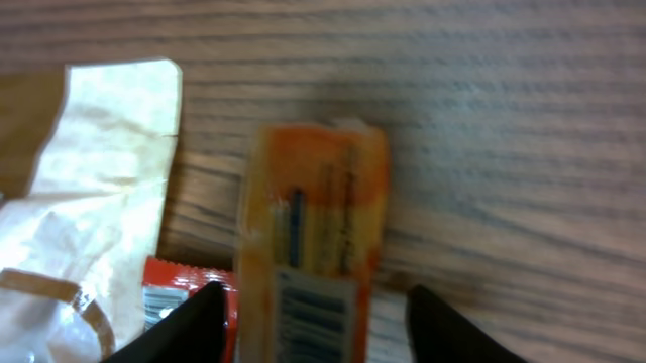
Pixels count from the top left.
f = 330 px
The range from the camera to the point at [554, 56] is 10 cm.
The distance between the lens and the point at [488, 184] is 10 cm.
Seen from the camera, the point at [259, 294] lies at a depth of 7 cm.
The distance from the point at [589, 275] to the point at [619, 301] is 1 cm.
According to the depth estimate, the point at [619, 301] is 10 cm from the camera.
